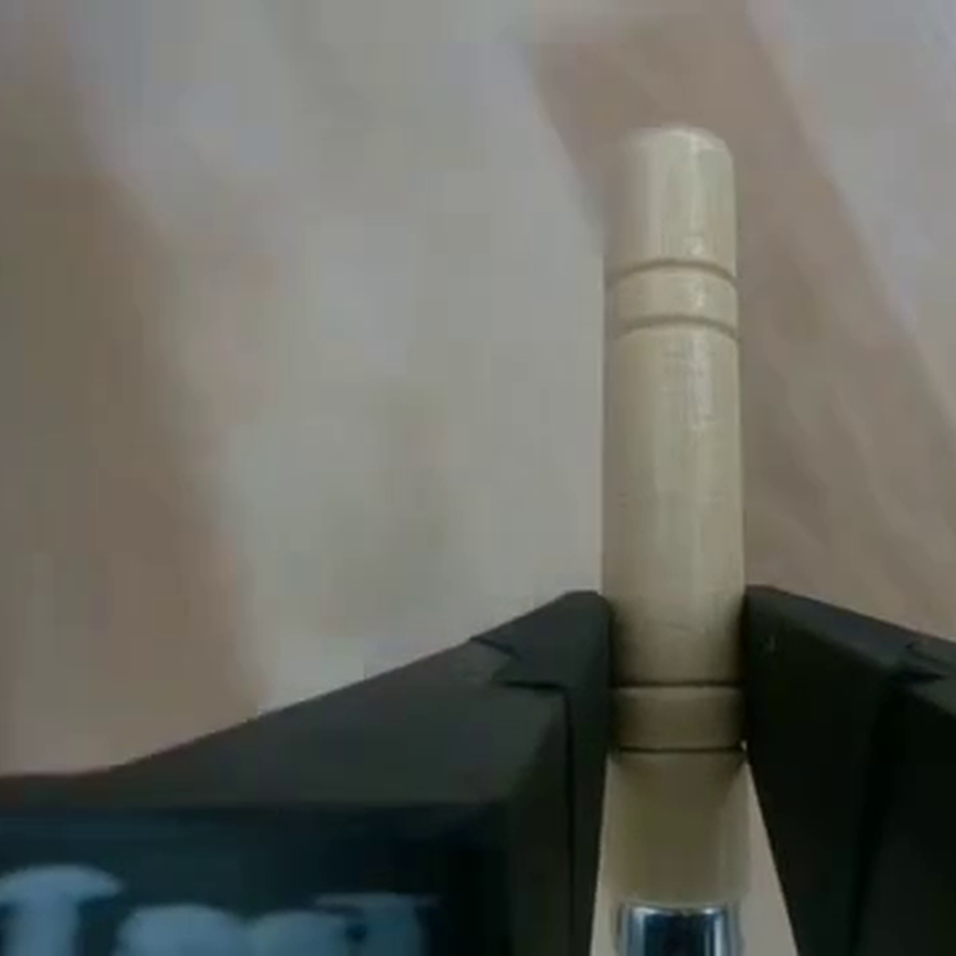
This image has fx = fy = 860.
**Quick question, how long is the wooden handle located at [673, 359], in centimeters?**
Somewhere around 9.2 cm.

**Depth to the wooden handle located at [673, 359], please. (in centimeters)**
Roughly 10.2 cm from the viewpoint.

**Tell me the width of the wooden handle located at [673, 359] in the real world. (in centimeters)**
Somewhere near 1.6 cm.

